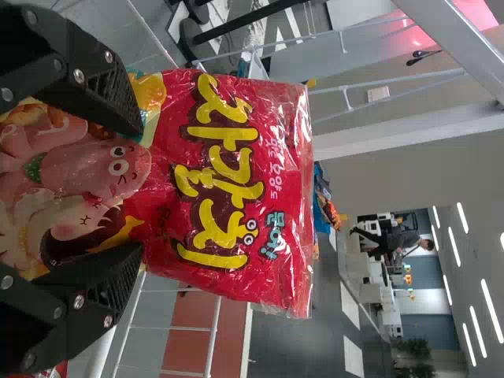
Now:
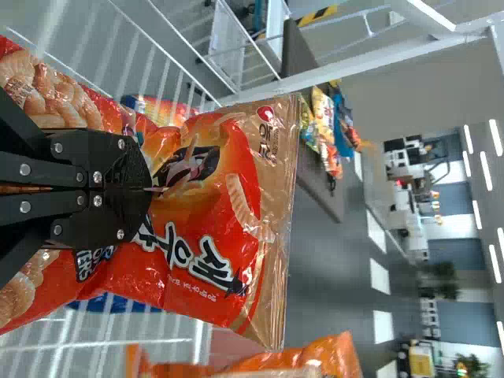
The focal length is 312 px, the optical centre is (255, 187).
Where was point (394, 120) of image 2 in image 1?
[372, 194]
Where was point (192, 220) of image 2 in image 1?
moved
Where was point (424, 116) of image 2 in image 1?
[402, 192]
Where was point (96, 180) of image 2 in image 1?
moved
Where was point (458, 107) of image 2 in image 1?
[436, 186]
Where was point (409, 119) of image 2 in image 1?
[387, 194]
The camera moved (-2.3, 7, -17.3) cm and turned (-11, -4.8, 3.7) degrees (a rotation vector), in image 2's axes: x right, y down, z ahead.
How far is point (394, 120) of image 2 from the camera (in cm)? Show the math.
In image 1: (372, 194)
Lens distortion: small
Without the rotation = (372, 194) rotated by (11, 4.8, -3.7) degrees = (403, 124)
Disparity in x = 403 - 394 = 9 px, too small to triangulate
Depth by eye ~ 210.6 cm
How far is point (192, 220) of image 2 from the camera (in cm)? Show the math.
In image 1: it moved, so can't triangulate
Depth by eye ~ 14.6 cm
